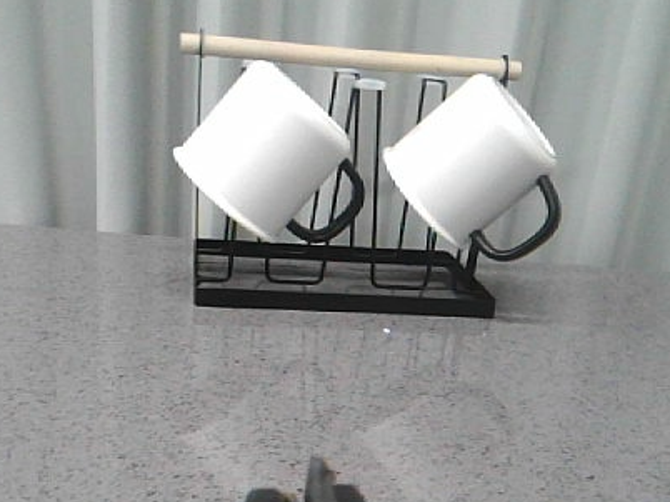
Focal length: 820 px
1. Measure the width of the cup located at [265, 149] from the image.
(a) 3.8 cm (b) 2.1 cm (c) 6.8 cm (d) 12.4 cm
d
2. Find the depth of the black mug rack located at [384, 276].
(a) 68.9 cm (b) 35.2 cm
a
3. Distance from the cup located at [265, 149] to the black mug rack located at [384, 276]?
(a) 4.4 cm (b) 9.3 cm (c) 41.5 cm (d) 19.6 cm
d
